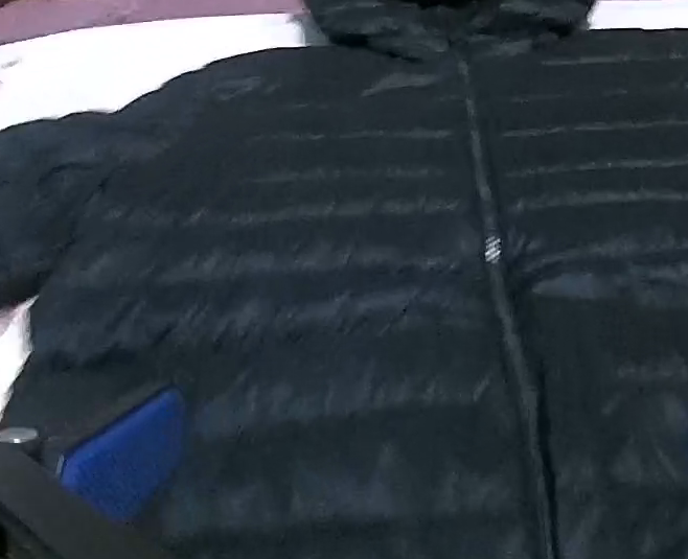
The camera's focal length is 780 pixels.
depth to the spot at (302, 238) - 423 mm
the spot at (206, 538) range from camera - 293 mm
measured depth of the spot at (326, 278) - 394 mm
